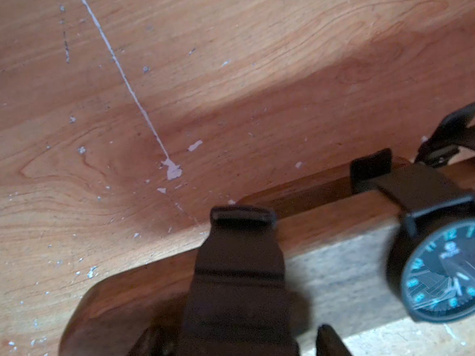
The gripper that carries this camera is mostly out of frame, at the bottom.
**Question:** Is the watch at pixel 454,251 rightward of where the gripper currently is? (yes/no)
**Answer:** yes

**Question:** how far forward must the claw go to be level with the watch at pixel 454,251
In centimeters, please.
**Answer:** about 1.1 centimeters

